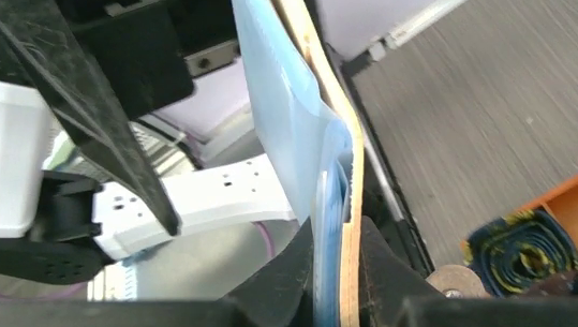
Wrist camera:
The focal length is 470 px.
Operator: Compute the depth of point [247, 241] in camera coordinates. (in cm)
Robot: 67.9 cm
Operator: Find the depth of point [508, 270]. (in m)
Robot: 0.402 m
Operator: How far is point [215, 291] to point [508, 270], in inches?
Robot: 16.5 in
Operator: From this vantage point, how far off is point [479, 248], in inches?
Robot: 16.2 in
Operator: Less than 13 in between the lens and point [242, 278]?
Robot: no
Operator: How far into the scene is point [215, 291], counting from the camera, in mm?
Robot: 677 mm
